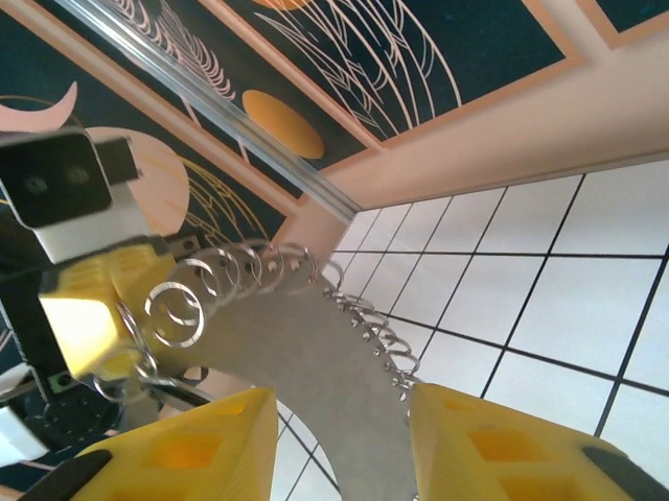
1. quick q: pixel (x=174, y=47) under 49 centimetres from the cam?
no
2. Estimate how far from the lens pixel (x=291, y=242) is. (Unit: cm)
87.9 centimetres
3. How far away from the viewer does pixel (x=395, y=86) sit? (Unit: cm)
49.9 centimetres
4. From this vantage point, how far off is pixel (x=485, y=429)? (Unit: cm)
7.0 centimetres
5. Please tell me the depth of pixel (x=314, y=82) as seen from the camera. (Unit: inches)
23.0 inches
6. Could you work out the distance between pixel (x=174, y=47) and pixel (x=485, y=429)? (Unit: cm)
81.1 centimetres
